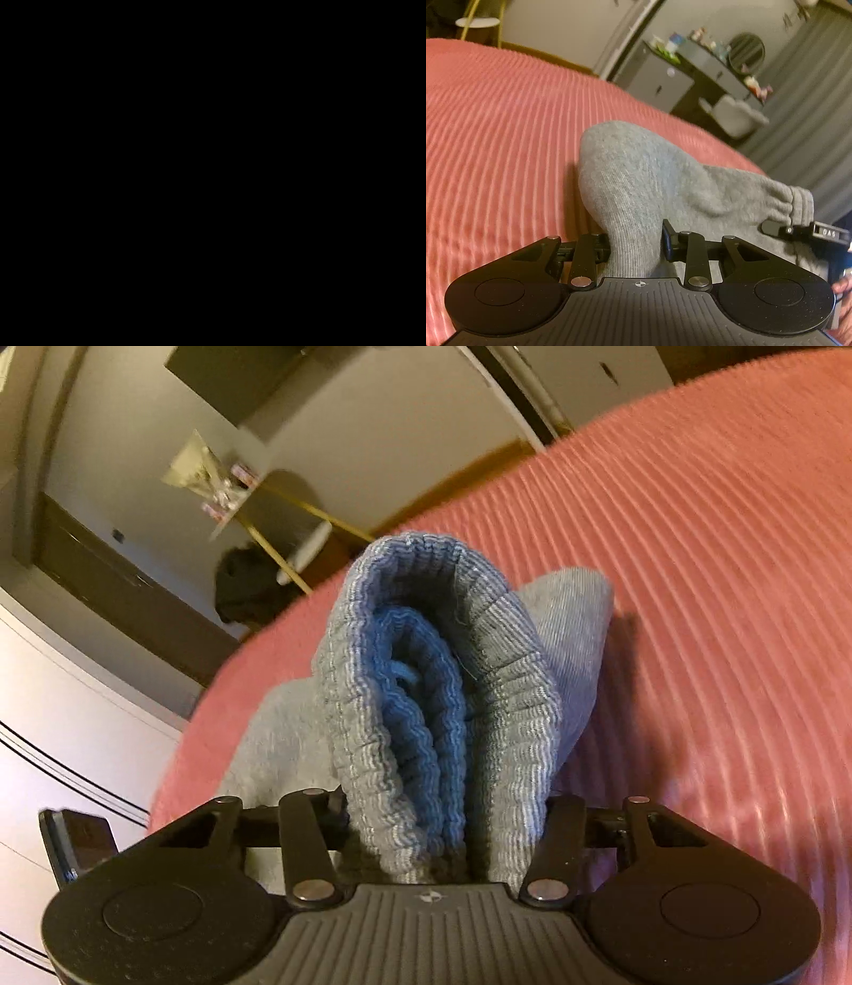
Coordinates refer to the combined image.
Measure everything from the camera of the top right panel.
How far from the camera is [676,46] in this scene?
4.355ft

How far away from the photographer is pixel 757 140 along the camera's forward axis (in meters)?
1.514

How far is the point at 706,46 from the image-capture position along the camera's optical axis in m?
1.208

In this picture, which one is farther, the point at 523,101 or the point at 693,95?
the point at 693,95

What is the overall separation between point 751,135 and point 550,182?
1808 millimetres

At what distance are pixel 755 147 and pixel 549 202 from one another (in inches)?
68.61

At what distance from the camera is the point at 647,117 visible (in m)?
0.431

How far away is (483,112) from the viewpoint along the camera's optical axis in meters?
0.192

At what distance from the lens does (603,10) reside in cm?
113.2

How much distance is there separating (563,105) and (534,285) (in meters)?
0.299

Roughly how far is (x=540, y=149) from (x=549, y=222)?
0.095 meters

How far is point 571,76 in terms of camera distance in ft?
1.226

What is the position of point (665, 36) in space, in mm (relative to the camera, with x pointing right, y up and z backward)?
(194, 1111, -1290)

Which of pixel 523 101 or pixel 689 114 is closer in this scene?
pixel 523 101

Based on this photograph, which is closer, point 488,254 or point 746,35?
point 488,254

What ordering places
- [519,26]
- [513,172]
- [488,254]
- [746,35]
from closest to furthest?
[488,254], [513,172], [519,26], [746,35]

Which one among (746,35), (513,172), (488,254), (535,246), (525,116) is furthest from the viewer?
(746,35)

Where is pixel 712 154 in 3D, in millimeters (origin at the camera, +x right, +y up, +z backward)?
(195, 59, -518)

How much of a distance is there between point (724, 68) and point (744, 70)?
1.864 feet

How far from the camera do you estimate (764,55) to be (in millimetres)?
1426

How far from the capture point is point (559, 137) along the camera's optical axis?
0.247 m

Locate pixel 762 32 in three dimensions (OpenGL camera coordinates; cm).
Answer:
(113.5, 135.2, -122.9)

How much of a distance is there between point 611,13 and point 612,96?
135.2cm
